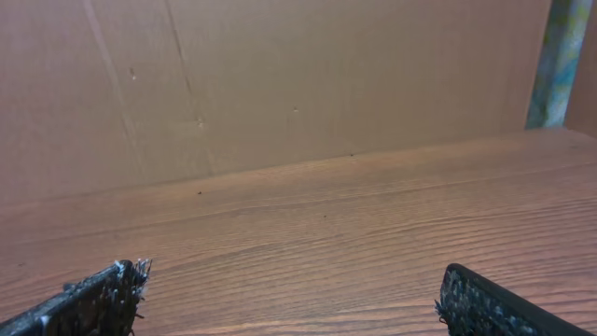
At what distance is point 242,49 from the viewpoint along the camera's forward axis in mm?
550

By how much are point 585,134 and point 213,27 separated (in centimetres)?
71.4

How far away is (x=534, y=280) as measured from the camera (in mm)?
297

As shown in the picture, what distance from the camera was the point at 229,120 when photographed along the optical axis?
603 mm

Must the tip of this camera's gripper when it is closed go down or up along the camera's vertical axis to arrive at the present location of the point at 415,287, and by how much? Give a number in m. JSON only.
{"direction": "down", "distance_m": 0.091}

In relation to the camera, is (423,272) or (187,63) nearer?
(423,272)

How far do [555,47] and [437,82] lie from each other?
8.79 inches

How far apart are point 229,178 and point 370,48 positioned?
1.215 feet

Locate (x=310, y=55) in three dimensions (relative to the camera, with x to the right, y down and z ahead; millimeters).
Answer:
(26, -204, 558)

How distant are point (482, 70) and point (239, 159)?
20.04 inches

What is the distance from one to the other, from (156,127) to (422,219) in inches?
20.16

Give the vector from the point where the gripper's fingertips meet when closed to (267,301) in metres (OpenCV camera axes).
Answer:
(-0.030, 0.110, 0.227)

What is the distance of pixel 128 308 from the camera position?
3.49 inches

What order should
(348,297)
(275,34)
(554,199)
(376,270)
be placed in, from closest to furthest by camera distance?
(348,297)
(376,270)
(554,199)
(275,34)

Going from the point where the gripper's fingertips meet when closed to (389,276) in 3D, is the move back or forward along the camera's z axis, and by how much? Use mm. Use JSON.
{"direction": "forward", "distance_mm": 234}

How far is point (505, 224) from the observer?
1.231 ft

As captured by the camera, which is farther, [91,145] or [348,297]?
[91,145]

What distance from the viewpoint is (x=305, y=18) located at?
1.747 ft

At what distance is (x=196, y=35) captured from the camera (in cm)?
54.0

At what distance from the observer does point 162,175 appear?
644mm

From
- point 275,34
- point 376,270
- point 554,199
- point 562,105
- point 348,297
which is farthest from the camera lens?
point 562,105

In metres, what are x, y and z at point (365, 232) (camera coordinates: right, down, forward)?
(0.092, 0.088, 0.401)

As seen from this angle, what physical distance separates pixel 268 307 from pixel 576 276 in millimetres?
307

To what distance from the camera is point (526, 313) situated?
63 millimetres

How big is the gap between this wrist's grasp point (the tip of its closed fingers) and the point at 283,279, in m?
0.271

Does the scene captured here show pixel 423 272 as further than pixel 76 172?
No

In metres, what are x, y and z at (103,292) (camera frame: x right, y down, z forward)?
(-0.050, 0.033, 0.078)
